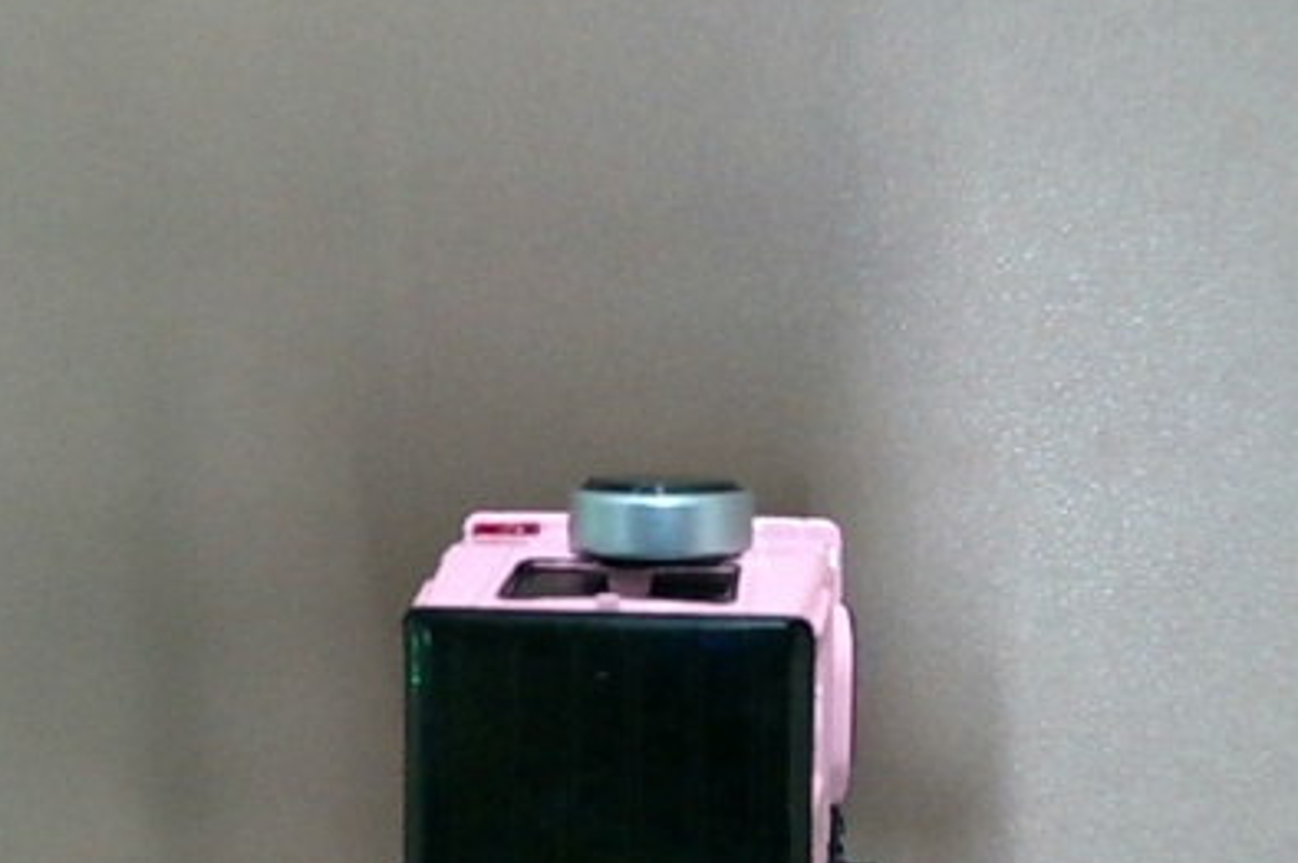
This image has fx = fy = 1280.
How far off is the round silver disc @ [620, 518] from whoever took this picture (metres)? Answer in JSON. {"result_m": 0.132}
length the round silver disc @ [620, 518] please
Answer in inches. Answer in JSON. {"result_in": 0.8}
